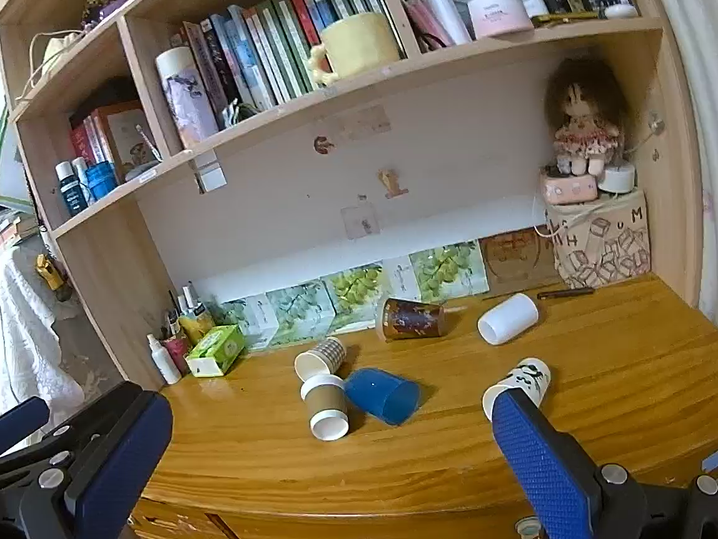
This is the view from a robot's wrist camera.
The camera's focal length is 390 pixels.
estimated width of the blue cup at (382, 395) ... 6.6 cm
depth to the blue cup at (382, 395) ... 51.8 cm
